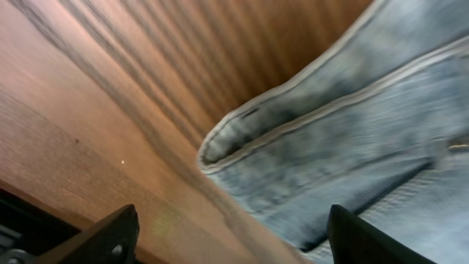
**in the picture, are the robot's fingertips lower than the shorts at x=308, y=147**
Yes

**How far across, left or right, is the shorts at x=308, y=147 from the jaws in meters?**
Right 0.036 metres

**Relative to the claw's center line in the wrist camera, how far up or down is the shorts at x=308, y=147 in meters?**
Up 0.015 metres

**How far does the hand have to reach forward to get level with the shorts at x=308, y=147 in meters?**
Approx. 0.030 metres

